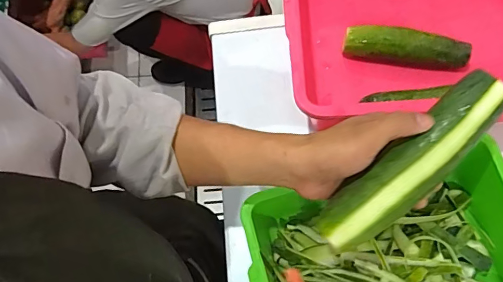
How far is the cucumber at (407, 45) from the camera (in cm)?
58.1
